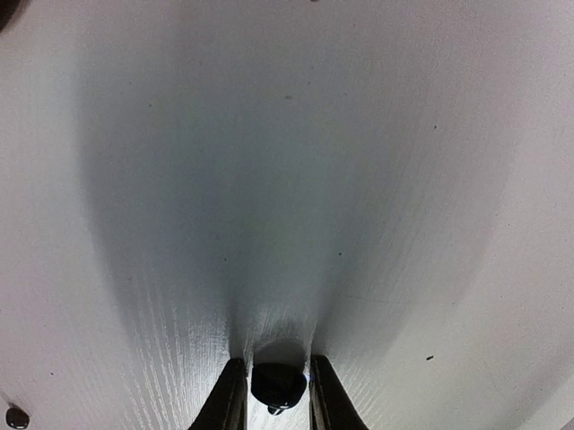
Work out how far point <309, 197> is from the camera's viewpoint. (Unit: cm) Answer in a sentence.

The estimated depth of point <309, 197> from the camera is 6.9 cm.

Find out if point <343, 394> is farther than 3.9 cm from the camera

Yes

Depth reading at point <398, 227> (cm)? Answer in a sentence.

In this image, the depth of point <398, 227> is roughly 7.3 cm.

Distance between point <309, 197> and point <82, 250> please
(Unit: cm) Answer in a sentence.

The actual distance between point <309, 197> and point <82, 250> is close to 6.3 cm.

At what distance from the camera does point <82, 250> appear (cm)? Answer in a sentence.

The photo places point <82, 250> at a depth of 7.4 cm.

distance camera point <330, 293>
(Unit: cm) Answer in a sentence.

The z-distance from the camera to point <330, 293> is 8.1 cm.

